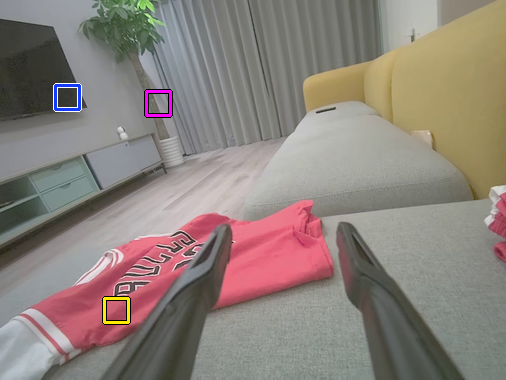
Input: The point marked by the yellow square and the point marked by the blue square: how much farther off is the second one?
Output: 2.27m.
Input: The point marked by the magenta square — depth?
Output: 3.87m.
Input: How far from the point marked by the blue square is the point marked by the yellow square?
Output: 2.90m.
